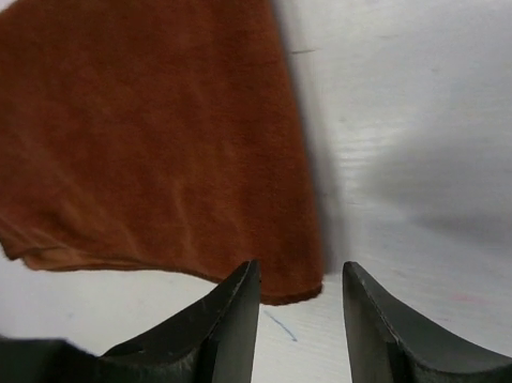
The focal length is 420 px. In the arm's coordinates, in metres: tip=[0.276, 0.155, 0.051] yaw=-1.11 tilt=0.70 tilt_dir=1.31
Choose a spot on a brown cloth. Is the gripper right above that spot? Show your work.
Brown cloth: at (128, 136)
Where the gripper would land: (354, 227)
Gap right in the picture ~ -0.125 m
Gap up in the picture ~ 0.026 m
Picture right, in the arm's axes = (cos(yaw), sin(yaw)) = (cos(-1.11), sin(-1.11)) = (0.445, -0.896)
Picture up, in the arm's axes = (-sin(yaw), cos(yaw)) = (0.896, 0.445)
Move = gap right * picture right + gap up * picture up = -0.125 * (0.445, -0.896) + 0.026 * (0.896, 0.445) = (-0.032, 0.124) m
Goal = tip + move = (0.276, 0.155) + (-0.032, 0.124) = (0.244, 0.279) m
Distance to move = sqrt((-0.032)**2 + 0.124**2) = 0.128 m
Lined up (within 0.02 m)? 0.128 >= 0.02, so no
